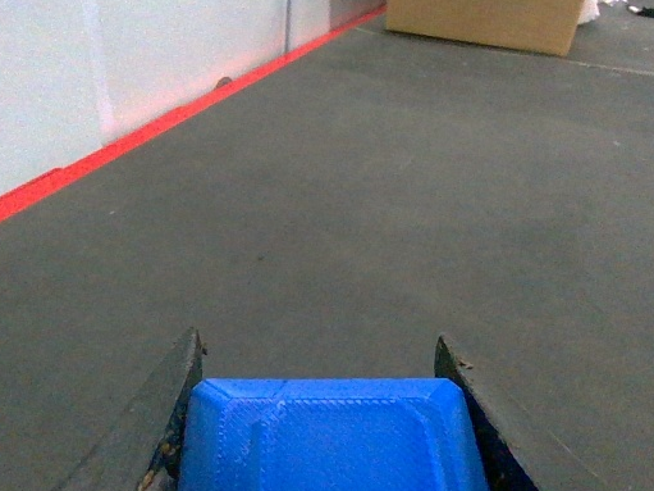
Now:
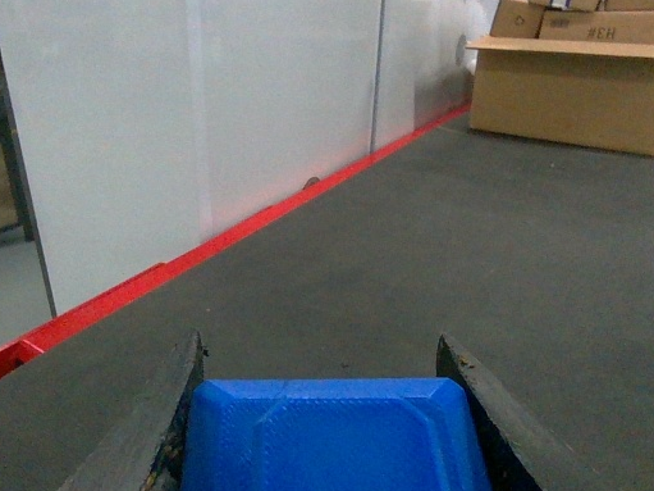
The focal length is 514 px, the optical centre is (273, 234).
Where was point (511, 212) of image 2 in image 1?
[425, 107]
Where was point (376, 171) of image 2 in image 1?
[291, 70]
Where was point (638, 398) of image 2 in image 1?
[540, 268]
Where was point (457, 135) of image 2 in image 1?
[373, 36]
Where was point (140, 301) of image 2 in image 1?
[34, 208]
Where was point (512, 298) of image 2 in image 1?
[427, 186]
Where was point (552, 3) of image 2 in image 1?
out of view
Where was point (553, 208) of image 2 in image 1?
[465, 103]
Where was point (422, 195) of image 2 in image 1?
[338, 93]
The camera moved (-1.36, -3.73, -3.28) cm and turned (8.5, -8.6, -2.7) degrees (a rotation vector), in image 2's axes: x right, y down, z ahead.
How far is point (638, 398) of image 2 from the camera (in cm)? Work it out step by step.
In image 1: (540, 268)
Lens distortion: too large to triangulate
Depth ≈ 49.4 cm
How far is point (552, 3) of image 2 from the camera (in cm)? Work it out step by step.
In image 1: out of view, so can't triangulate
Depth ≈ 125.3 cm
